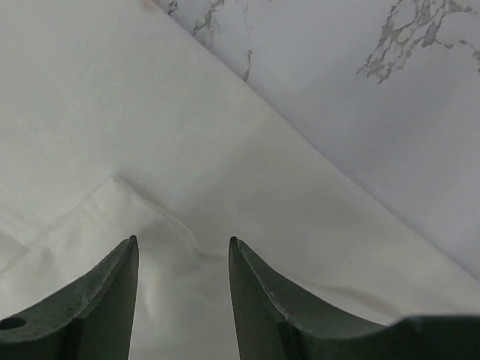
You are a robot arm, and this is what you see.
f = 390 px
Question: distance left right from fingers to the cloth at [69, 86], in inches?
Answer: left 1.8 in

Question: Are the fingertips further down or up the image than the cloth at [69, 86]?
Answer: down

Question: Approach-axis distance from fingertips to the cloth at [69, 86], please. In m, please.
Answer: 0.053 m

